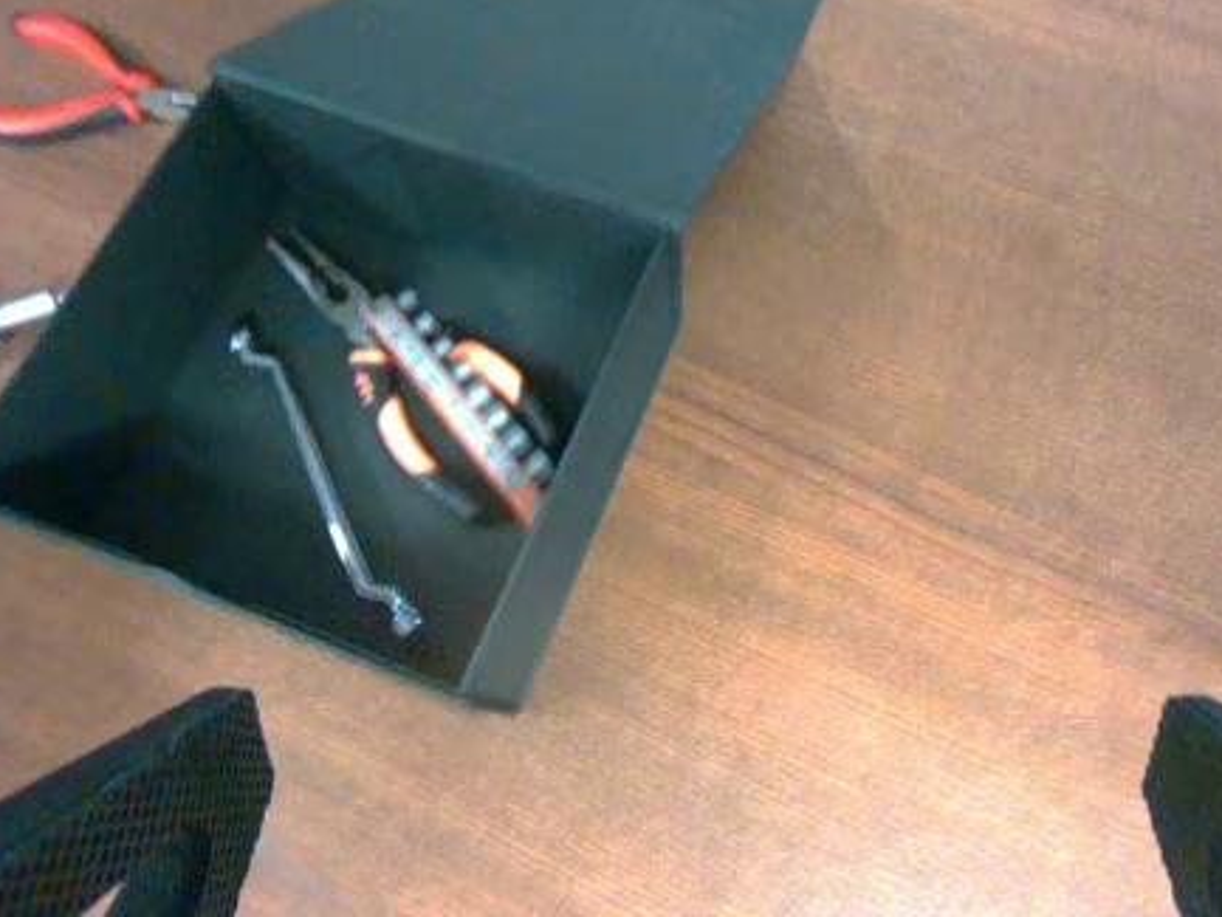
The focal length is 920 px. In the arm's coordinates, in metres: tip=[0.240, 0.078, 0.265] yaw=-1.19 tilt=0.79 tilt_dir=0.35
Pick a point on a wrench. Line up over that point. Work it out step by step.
Wrench: at (320, 478)
Spot straight below the gripper: (685, 752)
Gap right in the image ≈ -0.154 m
Gap up in the image ≈ 0.106 m
Image right, in the arm's axes = (cos(yaw), sin(yaw)) = (cos(-1.19), sin(-1.19)) = (0.372, -0.928)
Image up, in the arm's axes = (-sin(yaw), cos(yaw)) = (0.928, 0.372)
Move = gap right × image right + gap up × image up = -0.154 × (0.372, -0.928) + 0.106 × (0.928, 0.372) = (0.041, 0.182) m
Goal = tip + move = (0.240, 0.078) + (0.041, 0.182) = (0.281, 0.260) m
Length of the move = √(0.041² + 0.182²) = 0.187 m
Lined up before the move (within 0.02 m)? 0.187 ≥ 0.02, so no
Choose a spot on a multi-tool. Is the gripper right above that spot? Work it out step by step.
Multi-tool: at (396, 433)
Spot straight below the gripper: (685, 752)
Gap right in the image ≈ -0.120 m
Gap up in the image ≈ 0.121 m
Image right, in the arm's axes = (cos(yaw), sin(yaw)) = (cos(-1.19), sin(-1.19)) = (0.372, -0.928)
Image up, in the arm's axes = (-sin(yaw), cos(yaw)) = (0.928, 0.372)
Move = gap right × image right + gap up × image up = -0.120 × (0.372, -0.928) + 0.121 × (0.928, 0.372) = (0.068, 0.156) m
Goal = tip + move = (0.240, 0.078) + (0.068, 0.156) = (0.308, 0.234) m
Length of the move = √(0.068² + 0.156²) = 0.170 m
Lined up (within 0.02 m)? 0.170 ≥ 0.02, so no
